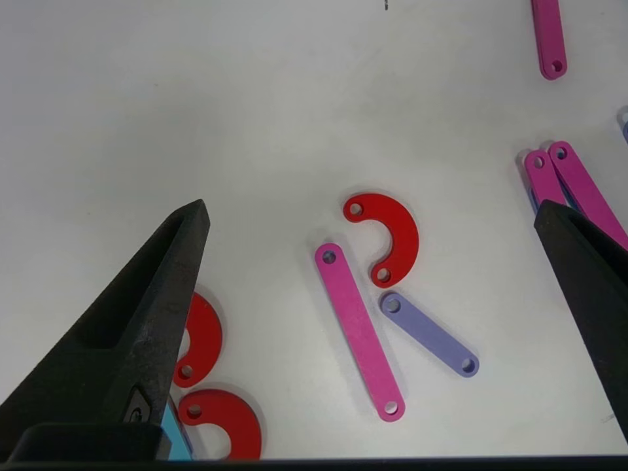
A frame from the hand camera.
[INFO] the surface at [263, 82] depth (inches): 12
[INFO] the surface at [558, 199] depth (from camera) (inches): 12
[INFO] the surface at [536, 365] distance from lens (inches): 12
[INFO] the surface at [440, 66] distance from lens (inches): 12
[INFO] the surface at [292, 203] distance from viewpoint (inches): 12
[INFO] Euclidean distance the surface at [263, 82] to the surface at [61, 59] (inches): 5
